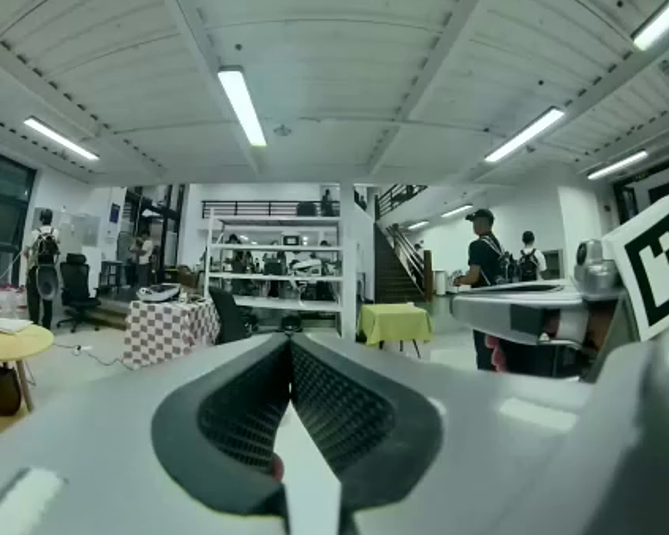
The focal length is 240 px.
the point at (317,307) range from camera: 3.56 metres
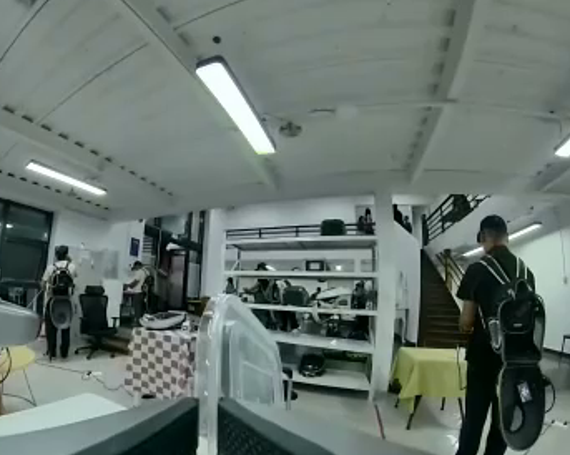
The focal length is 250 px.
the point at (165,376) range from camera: 1.67 metres
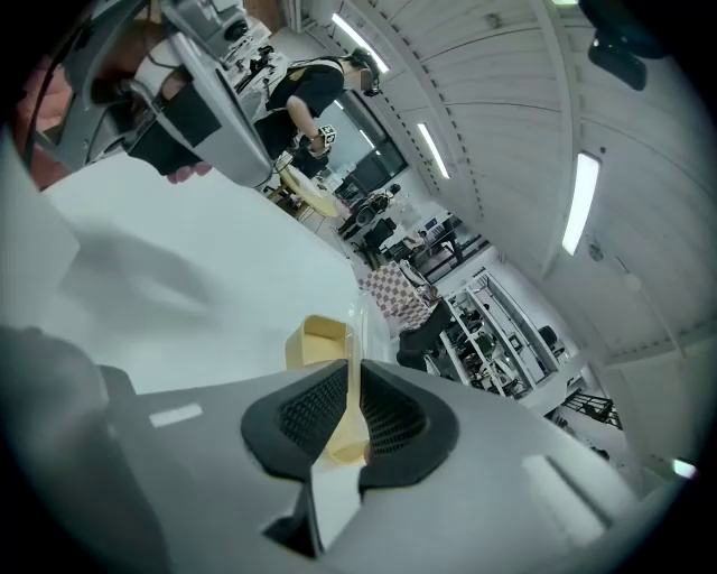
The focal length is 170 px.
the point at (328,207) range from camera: 1.26 metres
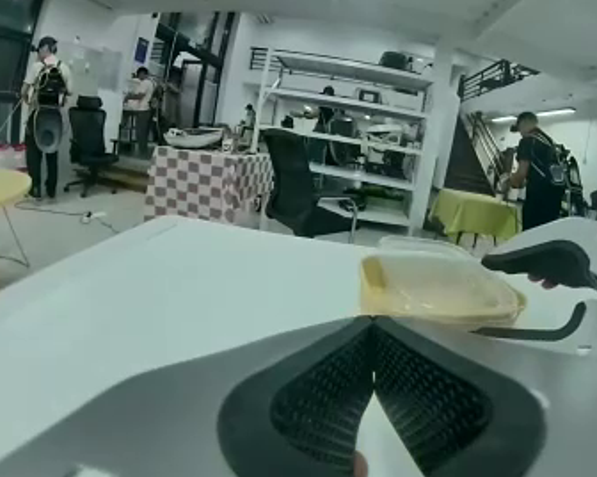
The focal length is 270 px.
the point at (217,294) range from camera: 0.30 metres
